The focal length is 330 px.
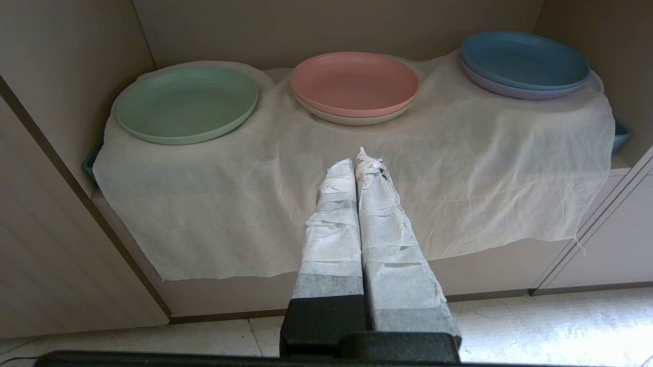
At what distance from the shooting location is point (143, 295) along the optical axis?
587 mm

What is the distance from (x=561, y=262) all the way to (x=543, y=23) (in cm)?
47.6

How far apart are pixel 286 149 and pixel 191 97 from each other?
19.2cm

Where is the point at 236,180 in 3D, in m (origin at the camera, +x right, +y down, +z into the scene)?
(-0.120, -0.007, 0.431)

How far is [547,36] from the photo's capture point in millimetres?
625

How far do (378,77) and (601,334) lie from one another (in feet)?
2.400

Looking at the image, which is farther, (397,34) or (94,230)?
(397,34)

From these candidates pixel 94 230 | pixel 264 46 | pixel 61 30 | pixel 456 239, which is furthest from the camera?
pixel 264 46

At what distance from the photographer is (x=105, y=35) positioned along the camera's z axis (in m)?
0.486

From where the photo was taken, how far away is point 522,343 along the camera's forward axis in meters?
0.685

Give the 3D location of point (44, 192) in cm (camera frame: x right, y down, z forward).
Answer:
(-35.3, 0.8, 40.4)

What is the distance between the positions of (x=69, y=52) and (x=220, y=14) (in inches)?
10.62

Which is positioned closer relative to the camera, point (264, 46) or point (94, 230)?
point (94, 230)

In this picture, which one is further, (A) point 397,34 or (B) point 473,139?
(A) point 397,34

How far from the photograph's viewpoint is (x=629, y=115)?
48.2 centimetres

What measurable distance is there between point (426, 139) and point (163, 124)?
360 millimetres

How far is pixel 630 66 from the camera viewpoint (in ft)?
1.563

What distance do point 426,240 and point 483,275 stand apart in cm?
23.2

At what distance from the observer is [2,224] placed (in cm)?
43.4

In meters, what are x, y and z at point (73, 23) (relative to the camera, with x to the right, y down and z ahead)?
(-0.329, -0.210, 0.418)

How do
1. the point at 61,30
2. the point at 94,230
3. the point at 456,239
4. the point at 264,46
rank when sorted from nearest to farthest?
the point at 61,30, the point at 94,230, the point at 456,239, the point at 264,46

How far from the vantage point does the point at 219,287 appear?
61.0 cm

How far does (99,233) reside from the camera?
1.521 feet
